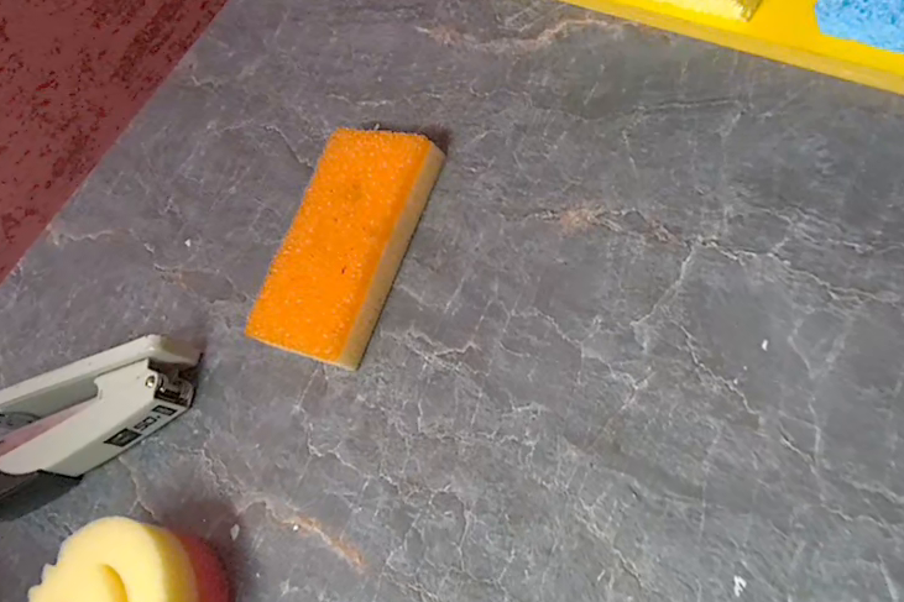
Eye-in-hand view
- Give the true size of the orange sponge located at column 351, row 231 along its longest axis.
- 115 mm
